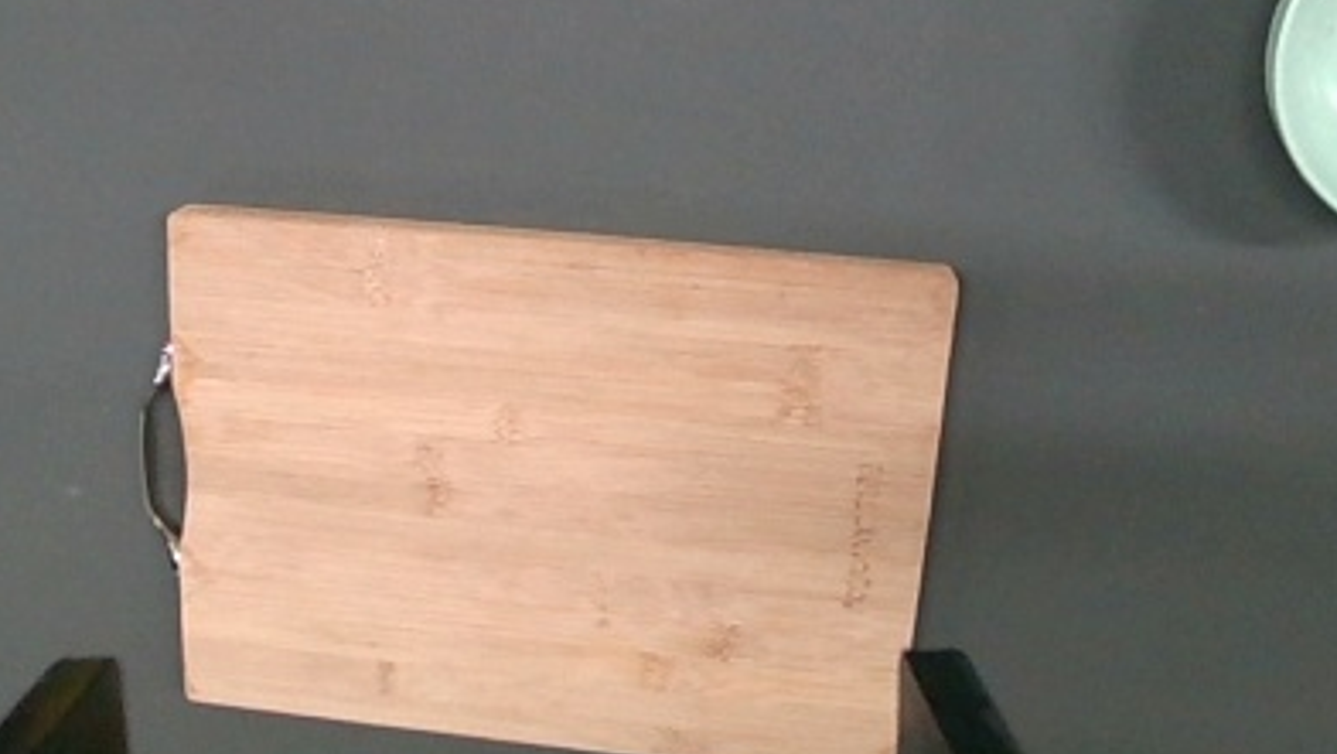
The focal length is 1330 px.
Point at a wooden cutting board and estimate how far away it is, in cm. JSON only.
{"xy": [533, 482], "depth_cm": 57.1}
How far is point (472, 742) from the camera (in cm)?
61.8
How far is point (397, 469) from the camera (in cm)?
57.7
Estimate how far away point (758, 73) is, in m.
0.530
